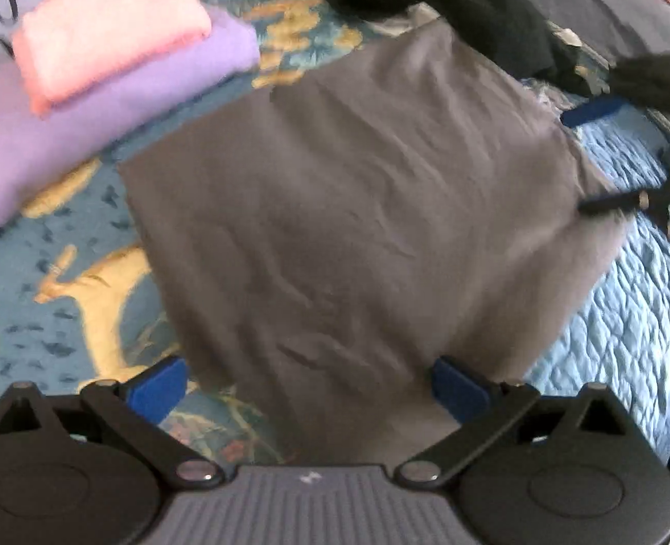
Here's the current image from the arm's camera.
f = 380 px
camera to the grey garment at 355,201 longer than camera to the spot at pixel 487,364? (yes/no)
yes
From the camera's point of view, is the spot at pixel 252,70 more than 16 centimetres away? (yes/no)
yes
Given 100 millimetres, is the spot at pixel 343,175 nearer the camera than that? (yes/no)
no
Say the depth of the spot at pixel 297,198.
19.3 centimetres
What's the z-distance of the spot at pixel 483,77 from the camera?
26.1 centimetres
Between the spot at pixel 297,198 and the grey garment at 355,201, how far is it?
3.0 centimetres
